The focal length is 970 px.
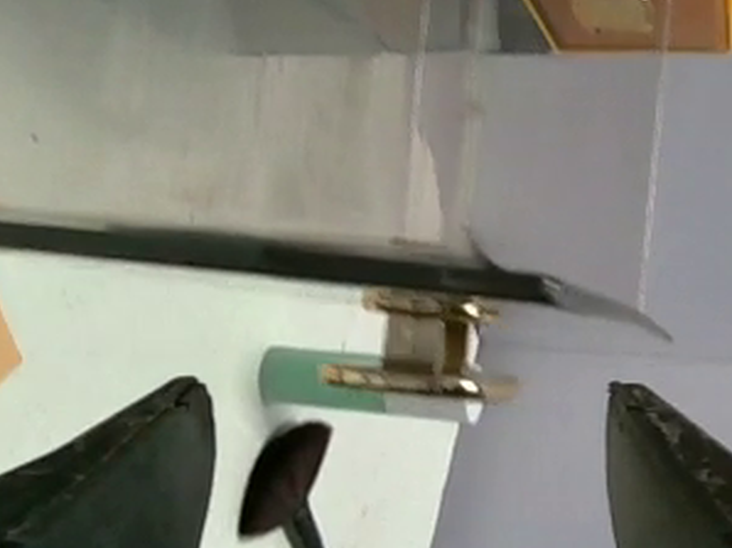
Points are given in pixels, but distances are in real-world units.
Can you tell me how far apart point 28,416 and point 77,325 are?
0.135 feet

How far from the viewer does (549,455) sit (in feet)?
2.984

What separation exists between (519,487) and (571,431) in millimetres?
76

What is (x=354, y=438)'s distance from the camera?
0.651 metres

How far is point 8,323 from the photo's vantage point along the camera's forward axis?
1.146ft

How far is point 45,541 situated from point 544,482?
0.846 m

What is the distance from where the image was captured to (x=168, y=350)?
443mm

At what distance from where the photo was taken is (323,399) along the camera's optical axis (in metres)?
0.518

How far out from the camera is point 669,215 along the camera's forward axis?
78.1 cm

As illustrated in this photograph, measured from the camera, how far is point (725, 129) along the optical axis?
2.270 ft

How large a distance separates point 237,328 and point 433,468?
1.208 ft

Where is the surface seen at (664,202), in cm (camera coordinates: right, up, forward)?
(24.3, 5.8, 77.1)

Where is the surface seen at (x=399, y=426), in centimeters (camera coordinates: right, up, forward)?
(2.6, -11.6, 73.0)

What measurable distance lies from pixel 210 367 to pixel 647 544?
14.88 inches

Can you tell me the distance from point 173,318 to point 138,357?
0.030 metres

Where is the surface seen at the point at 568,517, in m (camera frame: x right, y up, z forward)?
(0.186, -0.223, 0.867)

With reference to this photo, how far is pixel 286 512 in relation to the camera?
0.530 m

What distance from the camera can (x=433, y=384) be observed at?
0.476ft
